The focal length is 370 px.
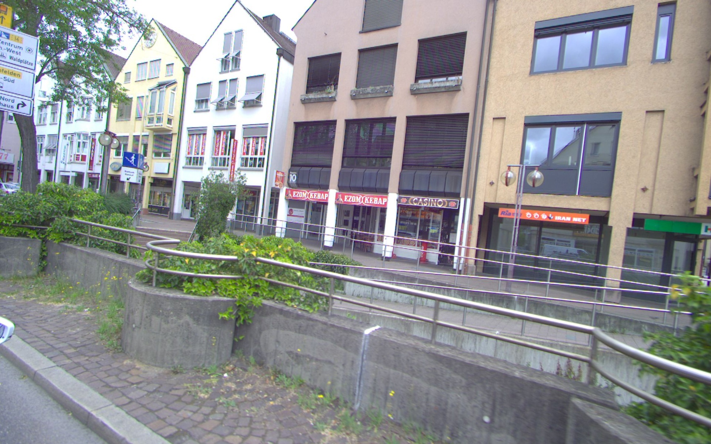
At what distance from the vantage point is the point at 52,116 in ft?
136

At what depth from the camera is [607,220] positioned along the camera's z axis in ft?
47.6

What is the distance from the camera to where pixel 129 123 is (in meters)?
33.0

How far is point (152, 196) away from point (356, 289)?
1155 inches

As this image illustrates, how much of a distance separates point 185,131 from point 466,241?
24.0 m

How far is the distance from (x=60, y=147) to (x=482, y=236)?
45316 millimetres

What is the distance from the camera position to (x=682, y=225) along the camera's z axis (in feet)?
37.8

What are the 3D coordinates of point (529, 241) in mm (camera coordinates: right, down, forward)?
(7536, 403, 15980)

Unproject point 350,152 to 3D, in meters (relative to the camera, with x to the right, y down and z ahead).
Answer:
(-0.34, -4.03, 19.15)

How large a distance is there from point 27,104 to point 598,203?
18.7 metres

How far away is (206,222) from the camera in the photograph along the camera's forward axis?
20.4m

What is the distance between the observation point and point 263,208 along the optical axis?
23884 mm

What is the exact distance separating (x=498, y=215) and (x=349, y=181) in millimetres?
7102

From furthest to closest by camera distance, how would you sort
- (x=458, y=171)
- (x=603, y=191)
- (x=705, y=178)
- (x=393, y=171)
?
(x=393, y=171) → (x=458, y=171) → (x=603, y=191) → (x=705, y=178)

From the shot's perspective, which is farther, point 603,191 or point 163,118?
point 163,118

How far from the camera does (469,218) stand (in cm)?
1478

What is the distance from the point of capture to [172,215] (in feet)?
94.7

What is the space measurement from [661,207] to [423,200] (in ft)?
26.3

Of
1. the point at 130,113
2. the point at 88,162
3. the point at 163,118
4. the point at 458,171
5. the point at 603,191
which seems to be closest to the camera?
the point at 603,191

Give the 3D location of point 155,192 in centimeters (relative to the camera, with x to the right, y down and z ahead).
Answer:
(-2148, -401, 3891)

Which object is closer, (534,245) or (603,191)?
(603,191)

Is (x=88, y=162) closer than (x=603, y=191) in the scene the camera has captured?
No

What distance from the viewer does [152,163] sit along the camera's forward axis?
102ft
